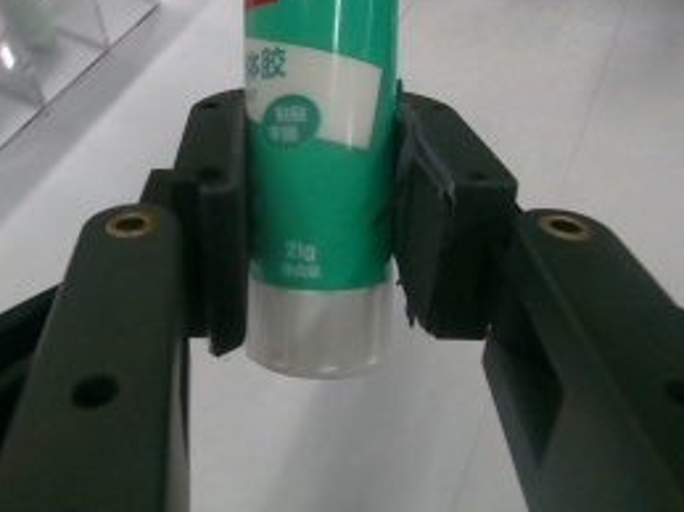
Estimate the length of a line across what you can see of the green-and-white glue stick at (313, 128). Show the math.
Actual span ≈ 2.3 cm
Edges: (249, 128), (392, 128)
Span in pixels = 392 - 249 = 143 px
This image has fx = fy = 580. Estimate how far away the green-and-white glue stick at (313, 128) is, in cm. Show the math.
Distance from the camera = focal length * actual span / span in pixels = 580 * 2.3 / 143 = 9.3 cm
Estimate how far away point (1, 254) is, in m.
0.199
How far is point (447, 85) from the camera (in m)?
0.246
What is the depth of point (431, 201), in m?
0.084
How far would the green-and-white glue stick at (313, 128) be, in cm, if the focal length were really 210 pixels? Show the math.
Distance from the camera = focal length * actual span / span in pixels = 210 * 2.3 / 143 = 3.4 cm
